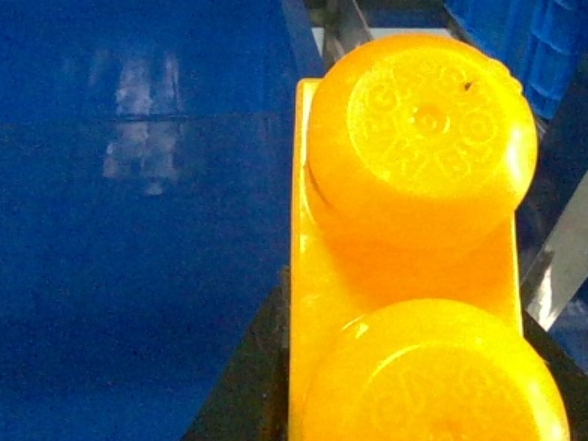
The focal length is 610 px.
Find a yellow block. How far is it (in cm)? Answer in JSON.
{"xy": [426, 416], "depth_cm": 6.1}
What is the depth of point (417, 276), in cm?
7.2
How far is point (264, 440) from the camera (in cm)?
6.7
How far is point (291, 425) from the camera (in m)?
0.073
